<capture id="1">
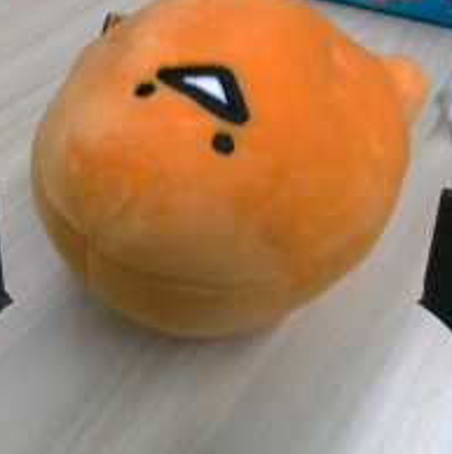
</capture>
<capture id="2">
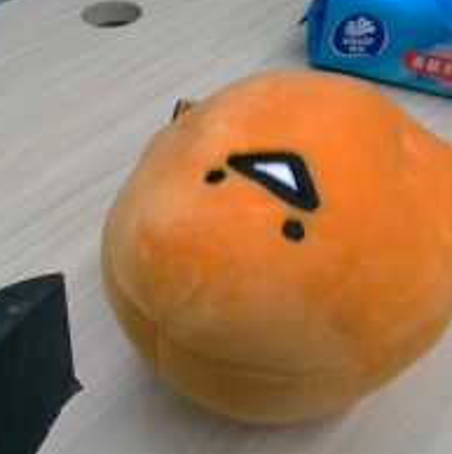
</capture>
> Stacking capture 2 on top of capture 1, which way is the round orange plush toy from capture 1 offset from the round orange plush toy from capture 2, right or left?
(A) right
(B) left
(B)
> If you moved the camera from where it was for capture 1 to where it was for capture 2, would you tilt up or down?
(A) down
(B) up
(B)
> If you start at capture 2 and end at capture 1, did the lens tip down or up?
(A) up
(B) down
(B)
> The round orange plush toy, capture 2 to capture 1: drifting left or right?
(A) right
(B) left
(B)
